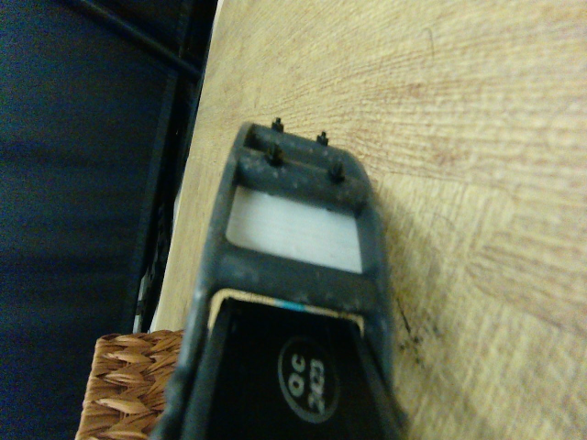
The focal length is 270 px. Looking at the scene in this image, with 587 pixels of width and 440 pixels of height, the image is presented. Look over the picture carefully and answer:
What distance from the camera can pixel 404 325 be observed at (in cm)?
7.4

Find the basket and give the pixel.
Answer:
(128, 384)
